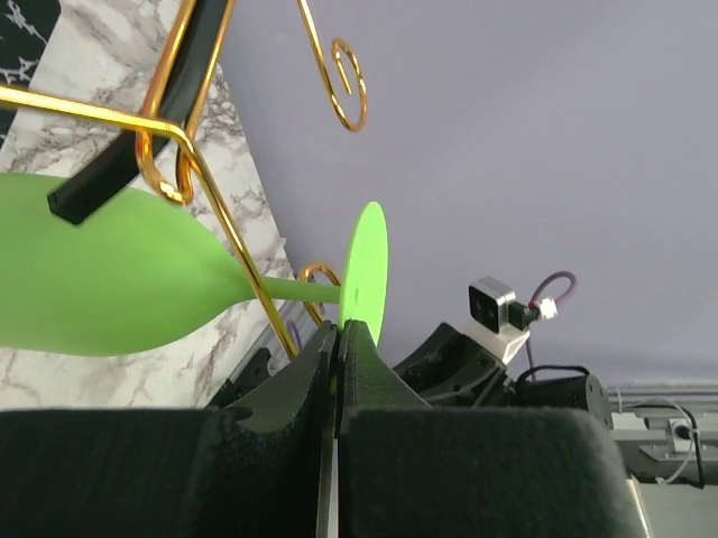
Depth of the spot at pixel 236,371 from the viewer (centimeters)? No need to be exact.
60cm
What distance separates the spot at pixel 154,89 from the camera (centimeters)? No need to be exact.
14cm
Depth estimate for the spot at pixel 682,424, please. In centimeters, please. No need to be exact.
68cm
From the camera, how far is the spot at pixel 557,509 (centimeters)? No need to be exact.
3cm
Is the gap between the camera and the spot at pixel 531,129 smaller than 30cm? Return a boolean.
false
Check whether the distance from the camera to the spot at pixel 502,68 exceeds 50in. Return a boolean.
false
